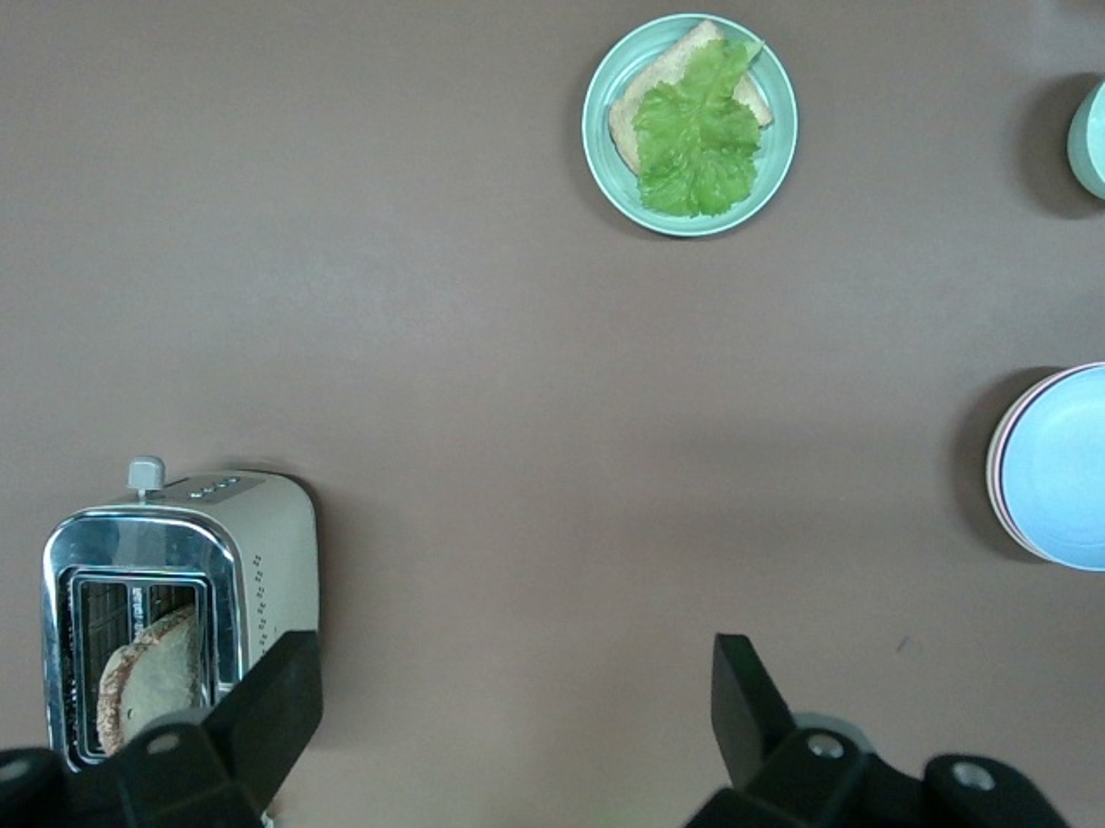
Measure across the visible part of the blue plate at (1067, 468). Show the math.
Real size ≈ 16.9 cm
Opposite edges: (1052, 385), (1052, 559)
Size in the image = 559 - 385 = 174 px
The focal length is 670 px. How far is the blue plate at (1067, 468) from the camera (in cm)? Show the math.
Depth = focal length × real size / size in the image = 670 × 16.9 / 174 = 65.1 cm
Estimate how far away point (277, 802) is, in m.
0.709
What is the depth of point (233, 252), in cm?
65.2
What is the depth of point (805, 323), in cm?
66.1
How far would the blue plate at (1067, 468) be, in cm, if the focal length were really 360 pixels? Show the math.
Depth = focal length × real size / size in the image = 360 × 16.9 / 174 = 35.0 cm
